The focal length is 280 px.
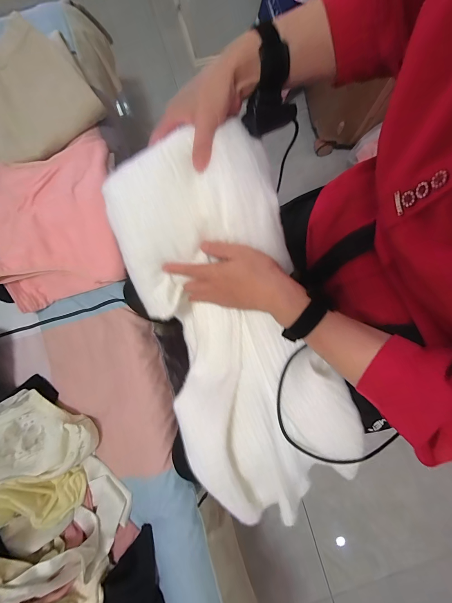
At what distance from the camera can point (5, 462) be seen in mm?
474

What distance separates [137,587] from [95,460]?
20.7cm

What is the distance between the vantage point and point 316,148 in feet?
3.524

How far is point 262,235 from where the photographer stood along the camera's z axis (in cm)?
34.7

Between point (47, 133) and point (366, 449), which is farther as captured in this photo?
point (47, 133)

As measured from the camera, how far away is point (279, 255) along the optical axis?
36.4 cm

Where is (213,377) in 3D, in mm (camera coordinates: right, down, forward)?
(-20, 116, 427)

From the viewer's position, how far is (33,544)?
1.474 ft

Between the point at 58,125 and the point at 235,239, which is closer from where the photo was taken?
the point at 235,239

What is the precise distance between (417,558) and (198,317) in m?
1.028

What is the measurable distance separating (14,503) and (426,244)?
653mm

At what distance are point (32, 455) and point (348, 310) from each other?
1.880 ft

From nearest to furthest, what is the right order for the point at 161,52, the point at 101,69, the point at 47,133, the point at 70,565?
the point at 70,565
the point at 47,133
the point at 101,69
the point at 161,52

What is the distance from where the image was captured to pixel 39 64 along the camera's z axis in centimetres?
58.8

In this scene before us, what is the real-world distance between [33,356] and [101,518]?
33.3cm

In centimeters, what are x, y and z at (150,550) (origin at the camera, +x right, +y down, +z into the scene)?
(-13.1, 43.1, 48.3)

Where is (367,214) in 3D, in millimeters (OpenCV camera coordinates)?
(162, -100, 318)

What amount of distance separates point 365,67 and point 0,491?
785 millimetres

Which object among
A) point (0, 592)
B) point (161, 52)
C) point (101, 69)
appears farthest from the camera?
point (161, 52)

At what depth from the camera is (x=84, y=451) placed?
49.3 centimetres

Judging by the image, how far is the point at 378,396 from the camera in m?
0.280

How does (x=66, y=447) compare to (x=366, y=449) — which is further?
(x=66, y=447)

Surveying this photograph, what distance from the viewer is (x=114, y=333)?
0.526m
